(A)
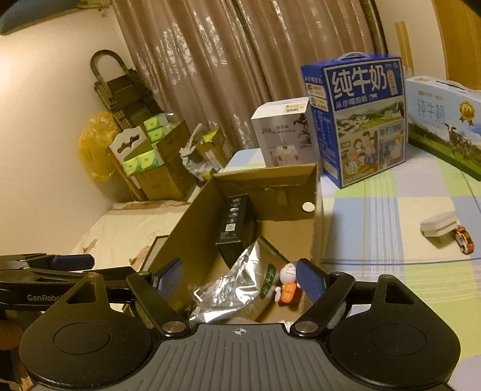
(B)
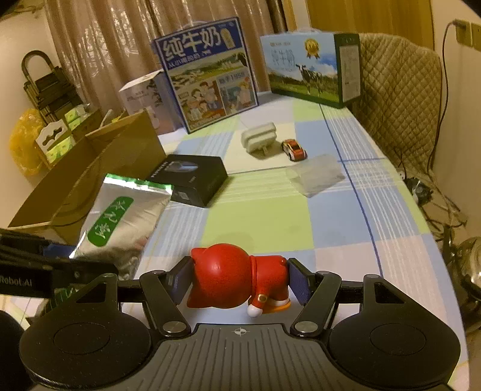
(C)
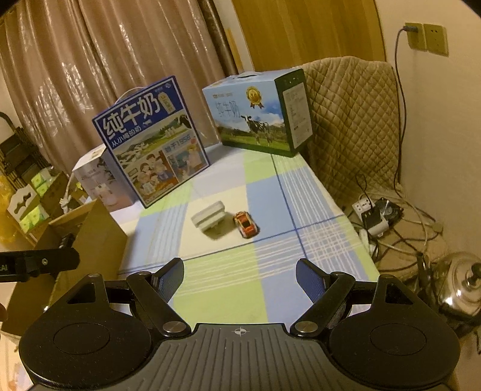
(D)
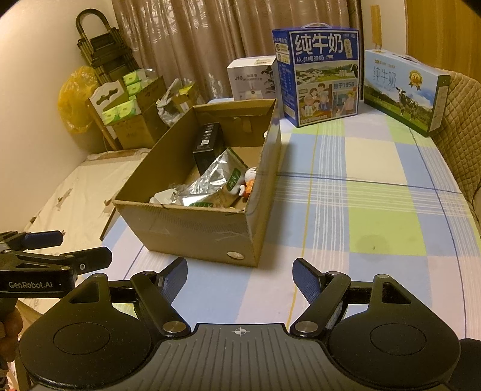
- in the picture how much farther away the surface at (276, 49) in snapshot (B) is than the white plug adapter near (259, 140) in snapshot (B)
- ~144 millimeters
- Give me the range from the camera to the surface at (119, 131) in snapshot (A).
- ~1384 millimeters
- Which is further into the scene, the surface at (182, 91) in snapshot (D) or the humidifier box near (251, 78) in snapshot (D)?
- the surface at (182, 91) in snapshot (D)
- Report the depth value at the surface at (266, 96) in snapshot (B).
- ~669 millimeters
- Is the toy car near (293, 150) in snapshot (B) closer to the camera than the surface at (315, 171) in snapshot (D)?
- yep
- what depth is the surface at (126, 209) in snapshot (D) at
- ~305 millimeters
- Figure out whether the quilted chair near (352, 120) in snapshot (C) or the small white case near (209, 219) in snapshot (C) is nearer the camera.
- the small white case
